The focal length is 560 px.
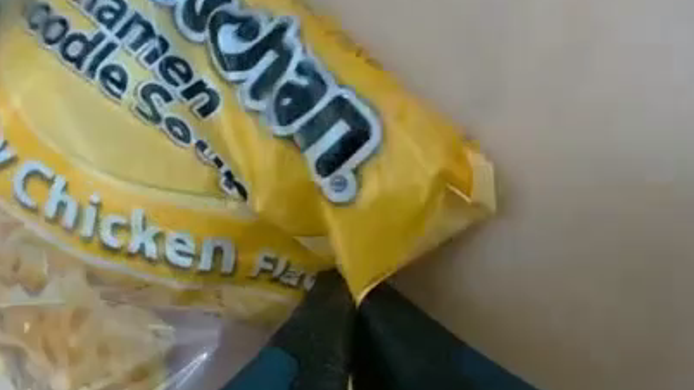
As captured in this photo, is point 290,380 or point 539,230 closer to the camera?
point 290,380

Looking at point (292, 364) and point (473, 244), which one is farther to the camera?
point (473, 244)

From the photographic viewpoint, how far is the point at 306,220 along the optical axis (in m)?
0.105

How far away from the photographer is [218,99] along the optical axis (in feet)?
0.355

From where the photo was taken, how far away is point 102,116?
11.1 centimetres

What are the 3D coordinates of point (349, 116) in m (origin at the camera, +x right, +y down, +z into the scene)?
(0.000, -0.014, 0.101)

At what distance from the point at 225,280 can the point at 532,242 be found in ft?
0.193

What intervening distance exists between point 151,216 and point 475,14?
7.6 cm

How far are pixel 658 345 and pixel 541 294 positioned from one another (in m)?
0.020

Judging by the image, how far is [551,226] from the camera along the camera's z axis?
0.106 metres

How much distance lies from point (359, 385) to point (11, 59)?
0.100 metres

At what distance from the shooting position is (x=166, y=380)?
0.114 m

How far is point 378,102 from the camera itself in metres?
0.102

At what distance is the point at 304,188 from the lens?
10.3 cm

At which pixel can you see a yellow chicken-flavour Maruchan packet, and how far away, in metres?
(192,163), 0.108 metres

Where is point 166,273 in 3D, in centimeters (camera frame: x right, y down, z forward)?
(-3.6, 1.6, 10.9)

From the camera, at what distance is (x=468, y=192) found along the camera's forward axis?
0.101 m
